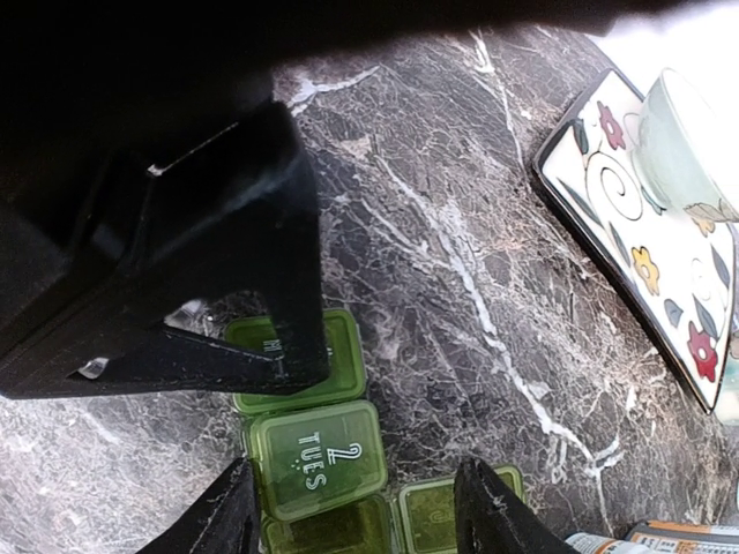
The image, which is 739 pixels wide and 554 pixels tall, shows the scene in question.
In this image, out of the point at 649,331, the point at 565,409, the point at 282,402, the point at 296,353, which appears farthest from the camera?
the point at 649,331

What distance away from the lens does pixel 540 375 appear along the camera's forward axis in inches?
6.47

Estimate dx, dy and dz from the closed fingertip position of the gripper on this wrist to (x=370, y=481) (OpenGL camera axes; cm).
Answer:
(0.3, -0.6, -0.9)

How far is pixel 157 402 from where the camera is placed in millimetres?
117

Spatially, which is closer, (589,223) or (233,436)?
(233,436)

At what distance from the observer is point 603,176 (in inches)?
8.39

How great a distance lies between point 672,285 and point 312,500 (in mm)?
257

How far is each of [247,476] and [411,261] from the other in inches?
4.18

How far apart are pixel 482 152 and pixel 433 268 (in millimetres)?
78

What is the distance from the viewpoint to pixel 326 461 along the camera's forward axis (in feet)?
0.32

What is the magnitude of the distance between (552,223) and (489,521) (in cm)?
16.9

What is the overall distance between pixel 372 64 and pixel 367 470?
194mm

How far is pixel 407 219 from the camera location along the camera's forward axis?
0.17 meters

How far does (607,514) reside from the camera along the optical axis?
0.15 metres

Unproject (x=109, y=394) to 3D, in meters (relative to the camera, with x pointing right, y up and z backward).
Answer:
(-0.049, -0.023, -0.064)

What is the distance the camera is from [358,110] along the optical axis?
181mm

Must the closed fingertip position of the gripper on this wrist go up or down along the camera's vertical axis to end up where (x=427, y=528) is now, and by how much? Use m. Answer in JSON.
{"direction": "down", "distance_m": 0.027}

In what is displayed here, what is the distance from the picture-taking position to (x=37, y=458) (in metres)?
0.10

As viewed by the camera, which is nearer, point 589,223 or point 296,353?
point 296,353

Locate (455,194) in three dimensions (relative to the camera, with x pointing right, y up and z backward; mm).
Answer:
(46, 40, -181)

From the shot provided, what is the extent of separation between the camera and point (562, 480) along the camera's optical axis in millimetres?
151

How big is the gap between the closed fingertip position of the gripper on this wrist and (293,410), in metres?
0.03

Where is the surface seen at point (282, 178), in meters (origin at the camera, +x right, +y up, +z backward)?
(-0.008, 0.010, -0.038)

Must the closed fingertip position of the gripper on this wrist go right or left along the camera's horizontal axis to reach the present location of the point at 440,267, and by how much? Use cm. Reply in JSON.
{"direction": "right", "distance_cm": 3.4}

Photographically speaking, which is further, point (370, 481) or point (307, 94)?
point (307, 94)

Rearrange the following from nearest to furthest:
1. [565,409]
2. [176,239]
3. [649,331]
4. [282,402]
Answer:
[176,239] → [282,402] → [565,409] → [649,331]

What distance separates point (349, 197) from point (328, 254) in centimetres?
2.8
